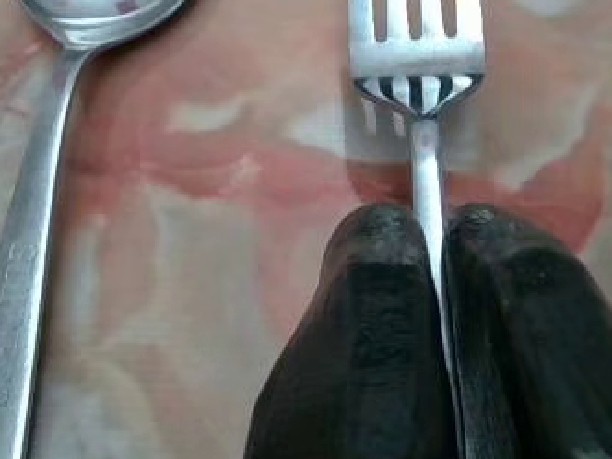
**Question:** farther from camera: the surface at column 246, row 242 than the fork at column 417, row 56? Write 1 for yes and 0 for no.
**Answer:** 0

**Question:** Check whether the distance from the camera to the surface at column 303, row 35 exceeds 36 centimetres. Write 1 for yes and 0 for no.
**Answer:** 0

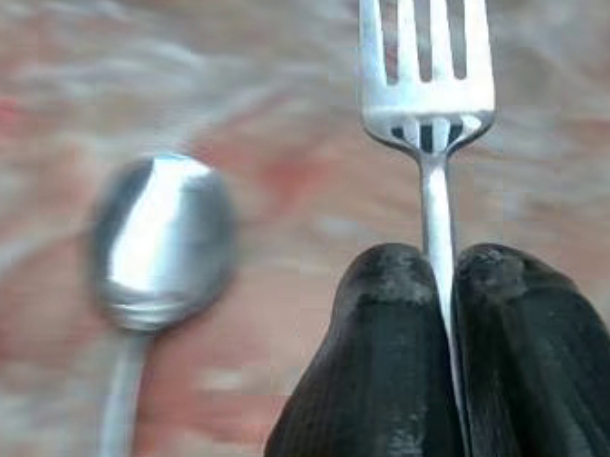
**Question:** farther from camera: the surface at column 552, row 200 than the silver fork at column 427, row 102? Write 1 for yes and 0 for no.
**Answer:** 1

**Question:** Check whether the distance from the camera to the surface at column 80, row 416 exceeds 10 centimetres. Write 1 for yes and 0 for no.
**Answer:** 1

